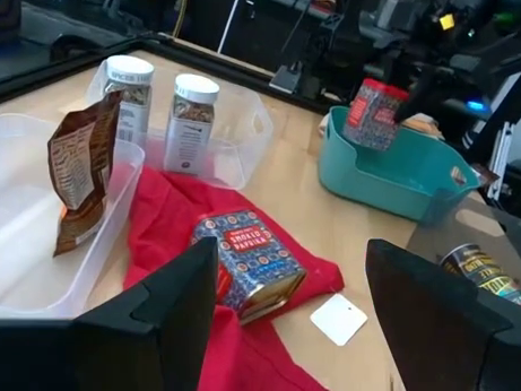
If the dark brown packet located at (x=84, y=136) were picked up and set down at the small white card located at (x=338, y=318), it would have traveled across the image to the right.
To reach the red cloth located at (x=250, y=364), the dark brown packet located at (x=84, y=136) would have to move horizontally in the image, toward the right.
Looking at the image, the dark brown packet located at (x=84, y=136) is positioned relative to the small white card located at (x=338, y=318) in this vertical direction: up.
